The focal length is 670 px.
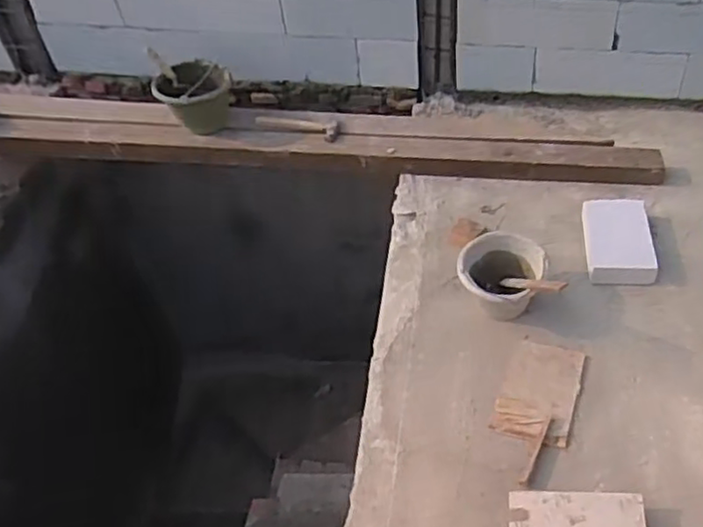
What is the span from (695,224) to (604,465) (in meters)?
0.910

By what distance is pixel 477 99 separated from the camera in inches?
107.12

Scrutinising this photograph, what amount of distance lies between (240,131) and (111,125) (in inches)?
16.44

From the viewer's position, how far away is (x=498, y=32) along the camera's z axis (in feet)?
8.321

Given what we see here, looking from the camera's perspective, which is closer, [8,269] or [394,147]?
[394,147]

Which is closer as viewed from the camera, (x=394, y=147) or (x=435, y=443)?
(x=435, y=443)

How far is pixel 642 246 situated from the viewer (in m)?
1.946

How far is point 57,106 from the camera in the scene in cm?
265.6

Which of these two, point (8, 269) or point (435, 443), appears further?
point (8, 269)

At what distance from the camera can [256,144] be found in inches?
98.52

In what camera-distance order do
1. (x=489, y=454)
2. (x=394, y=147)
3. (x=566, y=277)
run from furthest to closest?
(x=394, y=147), (x=566, y=277), (x=489, y=454)

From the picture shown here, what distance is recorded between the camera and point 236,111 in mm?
2657

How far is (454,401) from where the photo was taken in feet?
5.615

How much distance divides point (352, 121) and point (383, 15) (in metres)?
0.440

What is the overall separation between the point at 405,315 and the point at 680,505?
34.93 inches

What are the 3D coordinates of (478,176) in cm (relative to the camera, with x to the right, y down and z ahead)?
(45.9, -30.5, 234.5)

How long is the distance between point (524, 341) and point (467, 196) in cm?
61.6

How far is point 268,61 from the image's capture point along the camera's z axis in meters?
2.758

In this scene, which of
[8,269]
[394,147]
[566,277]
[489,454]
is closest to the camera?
[489,454]

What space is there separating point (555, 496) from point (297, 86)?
1.958 metres

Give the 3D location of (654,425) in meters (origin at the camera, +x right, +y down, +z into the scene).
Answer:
(0.750, 0.404, 1.547)

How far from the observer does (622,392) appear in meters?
1.640

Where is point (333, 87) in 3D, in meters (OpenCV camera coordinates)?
(-0.043, -0.710, 2.825)
